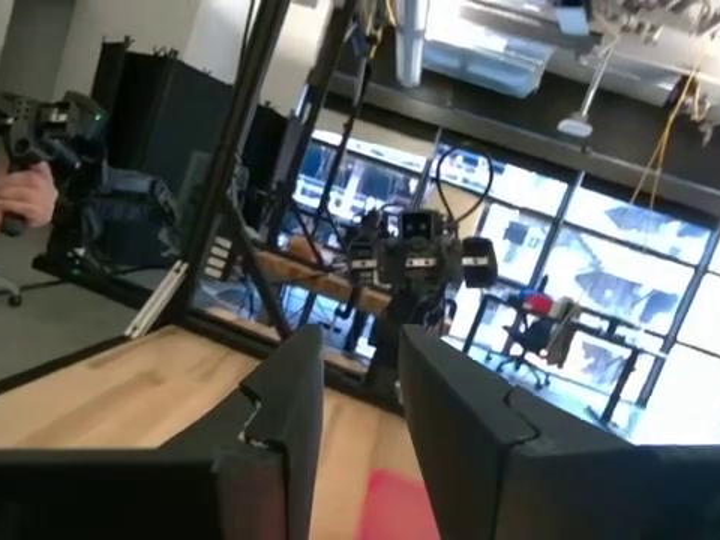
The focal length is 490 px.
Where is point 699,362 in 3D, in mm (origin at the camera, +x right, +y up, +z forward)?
(2943, -801, 4431)

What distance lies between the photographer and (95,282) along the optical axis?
0.806 meters

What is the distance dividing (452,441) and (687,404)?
5308 mm

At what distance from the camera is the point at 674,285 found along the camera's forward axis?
4.482 m

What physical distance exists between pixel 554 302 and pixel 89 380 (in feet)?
13.372

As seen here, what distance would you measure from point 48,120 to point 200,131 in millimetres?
2975

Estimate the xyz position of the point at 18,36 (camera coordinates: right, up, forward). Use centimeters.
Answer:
(-250.5, 171.4, 337.6)

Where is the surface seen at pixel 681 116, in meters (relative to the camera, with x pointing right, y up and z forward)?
(2.637, 1.265, 4.166)

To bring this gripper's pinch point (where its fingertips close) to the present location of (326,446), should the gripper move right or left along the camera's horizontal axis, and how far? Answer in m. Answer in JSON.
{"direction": "left", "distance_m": 0.045}

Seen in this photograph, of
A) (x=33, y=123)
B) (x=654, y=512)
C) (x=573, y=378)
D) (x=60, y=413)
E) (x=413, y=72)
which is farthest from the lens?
(x=573, y=378)

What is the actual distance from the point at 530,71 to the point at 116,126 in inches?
123.92

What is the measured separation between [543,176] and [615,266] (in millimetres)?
1032

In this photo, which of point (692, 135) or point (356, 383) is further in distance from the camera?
point (692, 135)

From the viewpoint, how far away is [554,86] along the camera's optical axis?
14.340ft

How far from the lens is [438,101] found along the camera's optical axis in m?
4.486

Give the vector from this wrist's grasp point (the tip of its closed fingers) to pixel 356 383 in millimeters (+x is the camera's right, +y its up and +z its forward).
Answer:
(-10, -164, 680)

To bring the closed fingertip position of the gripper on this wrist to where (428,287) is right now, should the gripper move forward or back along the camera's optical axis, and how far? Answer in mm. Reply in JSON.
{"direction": "forward", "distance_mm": 507}

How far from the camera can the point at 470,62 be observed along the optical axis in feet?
13.296

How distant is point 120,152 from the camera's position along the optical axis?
10.341 feet

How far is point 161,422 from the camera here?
50.9 cm

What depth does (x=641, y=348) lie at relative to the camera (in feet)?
14.109

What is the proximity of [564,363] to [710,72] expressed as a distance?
7.971 feet

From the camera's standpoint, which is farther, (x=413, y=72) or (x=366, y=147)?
(x=366, y=147)

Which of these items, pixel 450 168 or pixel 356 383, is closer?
pixel 356 383

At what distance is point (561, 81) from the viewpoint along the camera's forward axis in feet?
14.305

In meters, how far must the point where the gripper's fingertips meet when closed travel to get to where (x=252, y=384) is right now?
0.041

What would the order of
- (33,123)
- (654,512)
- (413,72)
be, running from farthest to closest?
(413,72), (33,123), (654,512)
